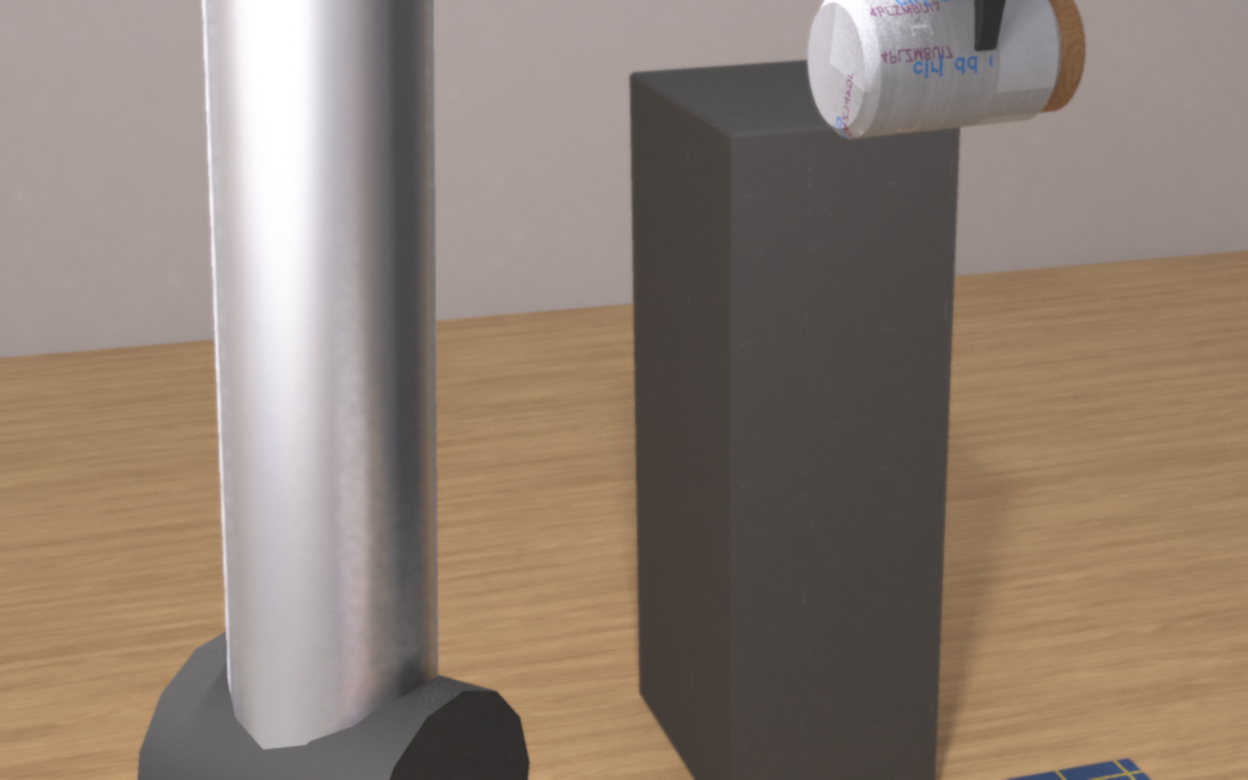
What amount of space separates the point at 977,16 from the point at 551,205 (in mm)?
2951

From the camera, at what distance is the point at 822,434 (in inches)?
81.74

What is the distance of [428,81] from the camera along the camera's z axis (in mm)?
646

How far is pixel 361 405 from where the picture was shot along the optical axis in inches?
25.48

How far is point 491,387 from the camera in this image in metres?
3.603

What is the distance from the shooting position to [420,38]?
2.079 feet

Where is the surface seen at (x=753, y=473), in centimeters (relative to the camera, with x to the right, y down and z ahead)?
(13.1, 8.4, 206.8)

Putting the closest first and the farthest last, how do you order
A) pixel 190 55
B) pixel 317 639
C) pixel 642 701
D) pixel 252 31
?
pixel 252 31, pixel 317 639, pixel 642 701, pixel 190 55

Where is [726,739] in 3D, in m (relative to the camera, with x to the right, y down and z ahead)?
(0.109, 0.371, 2.173)

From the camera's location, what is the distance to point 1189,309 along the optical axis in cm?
396.8

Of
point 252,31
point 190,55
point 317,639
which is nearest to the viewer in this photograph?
point 252,31

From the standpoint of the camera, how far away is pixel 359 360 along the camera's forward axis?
2.109ft

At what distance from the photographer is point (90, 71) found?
144.94 inches

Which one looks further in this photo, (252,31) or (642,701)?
(642,701)

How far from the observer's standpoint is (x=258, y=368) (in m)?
0.644

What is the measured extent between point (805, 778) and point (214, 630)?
2.942 feet

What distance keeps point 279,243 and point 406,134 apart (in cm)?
5.2

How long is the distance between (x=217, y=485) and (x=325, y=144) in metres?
2.635

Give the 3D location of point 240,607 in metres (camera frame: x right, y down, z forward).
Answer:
(-0.127, 0.072, 0.676)

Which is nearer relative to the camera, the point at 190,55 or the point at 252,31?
the point at 252,31

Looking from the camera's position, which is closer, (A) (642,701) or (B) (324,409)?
(B) (324,409)

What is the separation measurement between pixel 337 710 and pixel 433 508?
74mm

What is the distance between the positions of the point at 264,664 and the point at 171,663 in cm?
201.2
